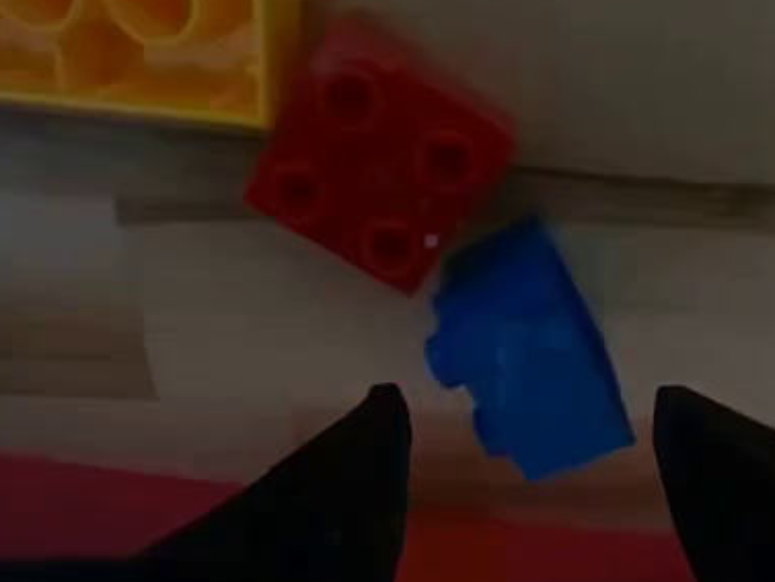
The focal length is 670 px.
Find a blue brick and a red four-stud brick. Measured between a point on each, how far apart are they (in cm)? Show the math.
Blue brick: pixel (523, 356), depth: about 10.0 cm
Red four-stud brick: pixel (381, 153), depth: about 9.7 cm
Gap in the image plane: about 3.6 cm
Depth gap = 10.0 - 9.7 = 0.3 cm
Straight-line distance = sqrt(gap in the image plane^2 + depth gap^2) = sqrt(3.6^2 + 0.3^2) = 3.6 cm
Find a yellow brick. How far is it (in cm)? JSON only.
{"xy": [50, 13], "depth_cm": 9.0}
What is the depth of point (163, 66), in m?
0.097
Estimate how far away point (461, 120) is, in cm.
9.7
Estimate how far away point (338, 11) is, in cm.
10.8
